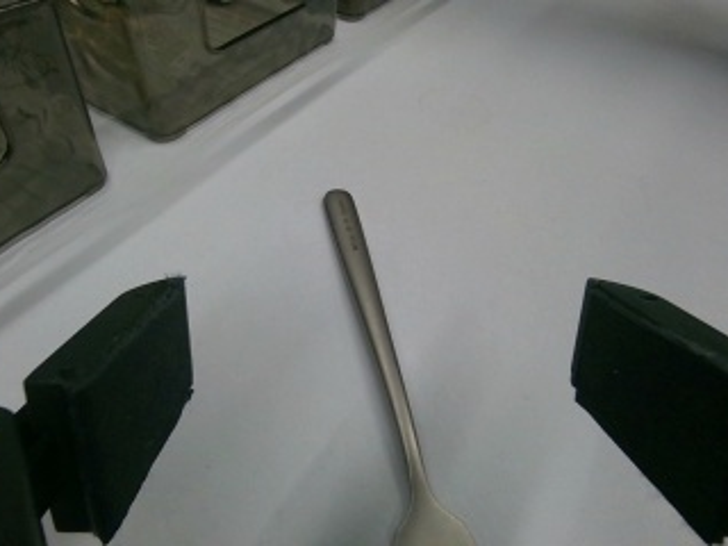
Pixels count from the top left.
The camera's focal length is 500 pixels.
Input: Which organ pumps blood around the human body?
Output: The heart
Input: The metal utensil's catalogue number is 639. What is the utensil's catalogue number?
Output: The utensil's catalogue number is 639.
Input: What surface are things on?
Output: A plain white surface
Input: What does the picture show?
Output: A metal utensil lies on a white surface between two dark gripper fingers, with smoky transparent bins in the upper left.
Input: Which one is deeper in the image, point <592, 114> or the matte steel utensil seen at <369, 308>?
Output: point <592, 114>
